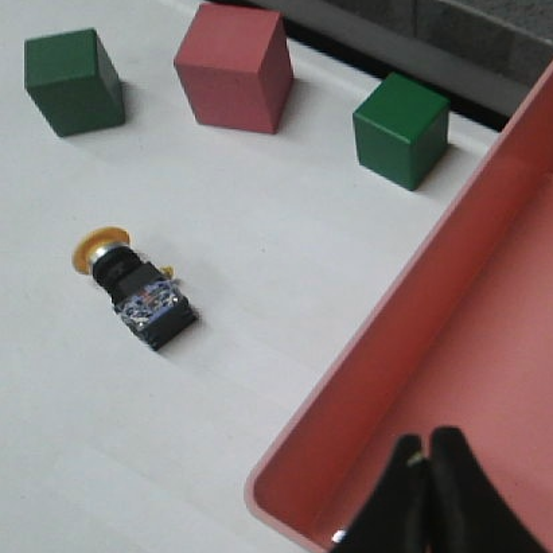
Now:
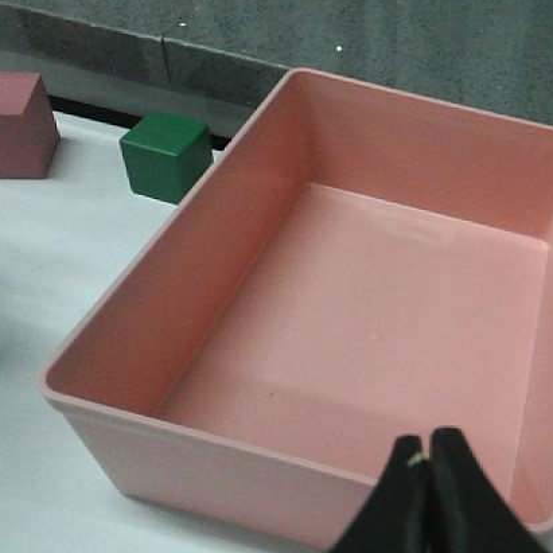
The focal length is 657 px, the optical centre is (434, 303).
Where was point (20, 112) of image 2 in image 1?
[257, 69]
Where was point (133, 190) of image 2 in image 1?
[360, 161]
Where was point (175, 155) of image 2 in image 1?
[409, 142]
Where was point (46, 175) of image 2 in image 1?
[276, 130]
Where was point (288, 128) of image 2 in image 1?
[542, 125]
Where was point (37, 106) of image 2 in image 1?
[273, 57]
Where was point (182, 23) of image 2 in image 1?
out of view
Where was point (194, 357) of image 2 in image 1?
[399, 396]
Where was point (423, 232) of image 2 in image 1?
out of view
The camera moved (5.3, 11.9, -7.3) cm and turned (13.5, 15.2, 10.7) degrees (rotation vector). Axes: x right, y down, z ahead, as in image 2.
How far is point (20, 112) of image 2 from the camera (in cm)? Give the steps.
In image 1: (257, 69)
Lens distortion: small
Corrected for the turn = (257, 69) rotated by (-13.5, -15.2, -10.7) degrees = (35, 271)
Shift in y = 271 − 112 = 159 px
Pixels from centre = 271 − 303 = -32 px
Depth = (focal length × move down − pixels from centre × move ahead) ÷ shift = (657 × 11.9 − (-32) × (-7.3)) ÷ 159 = (7818.3 − 233.6) ÷ 159 = 7584.7 ÷ 159 = 47.7 cm
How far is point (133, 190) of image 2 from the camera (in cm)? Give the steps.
In image 1: (360, 161)
Lens distortion: small
Corrected for the turn = (360, 161) rotated by (-13.5, -15.2, -10.7) degrees = (165, 347)
Shift in y = 347 − 190 = 157 px
Pixels from centre = 347 − 303 = 44 px
Depth = (focal length × move down − pixels from centre × move ahead) ÷ shift = (657 × 11.9 − 44 × (-7.3)) ÷ 157 = (7818.3 − (-321.2)) ÷ 157 = 8139.5 ÷ 157 = 51.8 cm
